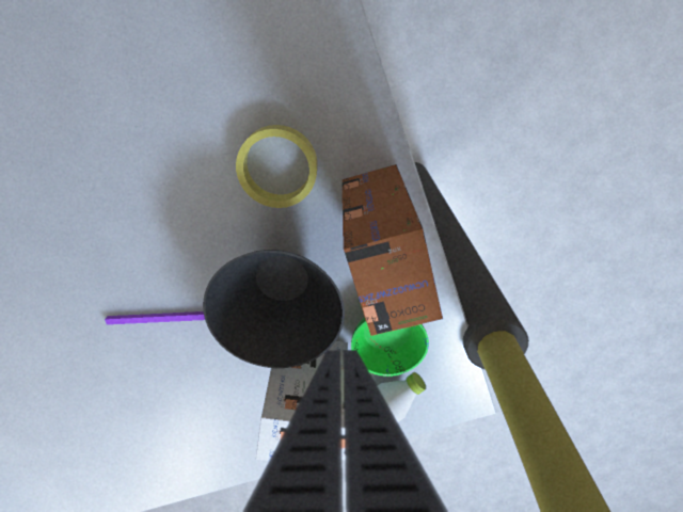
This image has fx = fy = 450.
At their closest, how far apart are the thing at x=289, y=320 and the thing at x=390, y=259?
3.2 centimeters

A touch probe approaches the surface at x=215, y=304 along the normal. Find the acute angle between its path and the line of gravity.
65 degrees

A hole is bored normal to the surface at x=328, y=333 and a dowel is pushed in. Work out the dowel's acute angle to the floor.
25 degrees

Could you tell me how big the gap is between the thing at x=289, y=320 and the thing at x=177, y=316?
4.6 centimeters

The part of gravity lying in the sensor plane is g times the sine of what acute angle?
27 degrees

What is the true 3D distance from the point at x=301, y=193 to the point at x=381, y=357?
27.5 centimeters

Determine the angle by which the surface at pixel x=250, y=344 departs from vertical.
27 degrees

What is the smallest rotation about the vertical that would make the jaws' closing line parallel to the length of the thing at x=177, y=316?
2 degrees

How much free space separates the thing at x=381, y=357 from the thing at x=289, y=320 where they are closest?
5.1 centimeters

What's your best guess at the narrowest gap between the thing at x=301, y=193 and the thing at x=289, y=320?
5.1 centimeters

